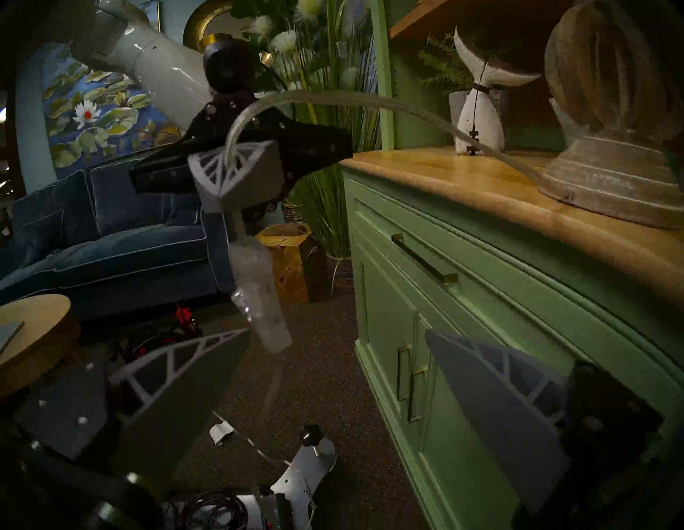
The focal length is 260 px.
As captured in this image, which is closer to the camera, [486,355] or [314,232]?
[486,355]

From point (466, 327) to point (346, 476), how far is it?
0.646m

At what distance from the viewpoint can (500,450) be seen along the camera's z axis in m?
0.062

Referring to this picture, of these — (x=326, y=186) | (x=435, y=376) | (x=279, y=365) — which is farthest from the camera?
(x=326, y=186)

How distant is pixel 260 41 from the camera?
1.323 m

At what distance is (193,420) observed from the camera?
0.224ft

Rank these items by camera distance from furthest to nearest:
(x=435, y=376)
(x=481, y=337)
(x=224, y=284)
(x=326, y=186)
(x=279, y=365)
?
(x=224, y=284) → (x=326, y=186) → (x=279, y=365) → (x=435, y=376) → (x=481, y=337)

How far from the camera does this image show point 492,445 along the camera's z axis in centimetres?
6.6

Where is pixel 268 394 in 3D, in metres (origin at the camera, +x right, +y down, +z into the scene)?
(-0.259, 0.493, 0.934)

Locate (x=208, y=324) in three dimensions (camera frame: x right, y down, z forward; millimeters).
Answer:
(-686, 328, 1337)

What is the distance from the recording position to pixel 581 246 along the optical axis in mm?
136

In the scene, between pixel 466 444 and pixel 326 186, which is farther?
pixel 326 186

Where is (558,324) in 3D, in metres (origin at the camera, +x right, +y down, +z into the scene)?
(0.176, 0.049, 0.183)

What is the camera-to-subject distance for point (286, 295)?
1.494 metres

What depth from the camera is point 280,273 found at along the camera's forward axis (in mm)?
1441

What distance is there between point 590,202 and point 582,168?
0.088 ft

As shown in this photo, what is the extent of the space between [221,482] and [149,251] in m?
1.112

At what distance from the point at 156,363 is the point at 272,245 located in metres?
1.327

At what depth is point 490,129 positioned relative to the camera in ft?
1.391

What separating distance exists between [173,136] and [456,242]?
2298mm

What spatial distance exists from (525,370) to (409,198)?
0.353 meters

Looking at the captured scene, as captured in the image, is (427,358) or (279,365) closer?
(427,358)

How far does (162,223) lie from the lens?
152.4cm
